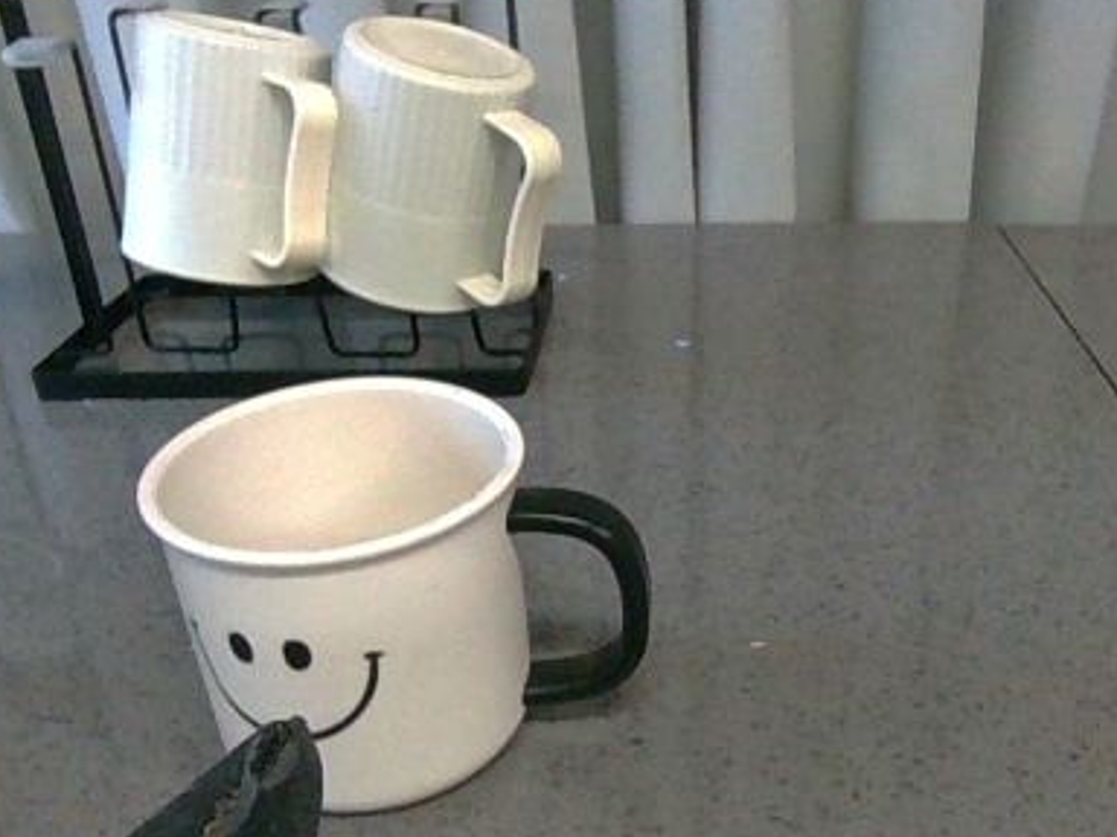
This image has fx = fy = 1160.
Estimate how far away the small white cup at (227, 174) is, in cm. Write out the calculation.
Real size ~ 10.3 cm
Edges: (220, 283), (238, 22)
Size in the image = sqrt((238 - 220)**2 + (283 - 22)**2) = 262 px
Distance from the camera = focal length * real size / size in the image = 1160 * 10.3 / 262 = 45.6 cm
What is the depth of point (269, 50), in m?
0.451
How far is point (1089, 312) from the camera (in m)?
0.604
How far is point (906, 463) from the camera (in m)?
0.467
